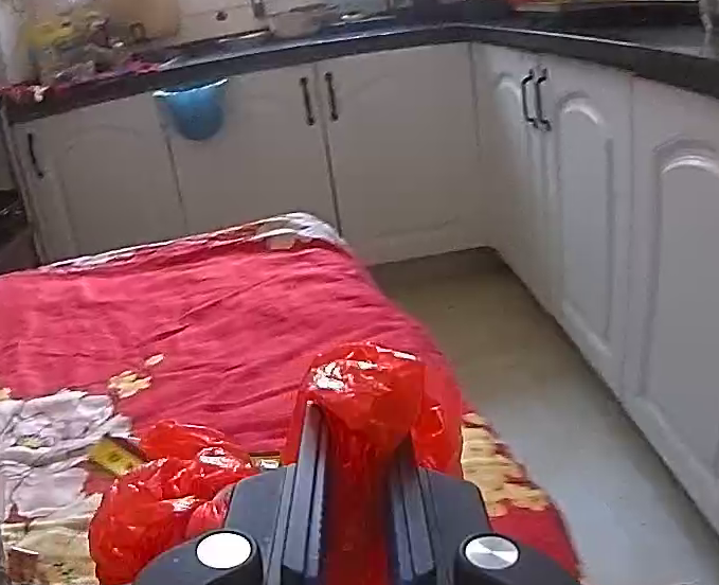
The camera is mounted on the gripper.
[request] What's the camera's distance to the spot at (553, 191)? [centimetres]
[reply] Approximately 131.2 cm.
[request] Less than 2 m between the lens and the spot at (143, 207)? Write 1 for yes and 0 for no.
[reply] 1
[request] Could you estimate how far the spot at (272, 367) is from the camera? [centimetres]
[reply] I'd say 49.9 cm.
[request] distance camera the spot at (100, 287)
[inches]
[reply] Around 27.0 in.
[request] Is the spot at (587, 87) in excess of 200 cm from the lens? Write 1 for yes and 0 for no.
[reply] 0
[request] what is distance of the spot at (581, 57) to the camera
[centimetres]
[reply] Depth: 101.0 cm.
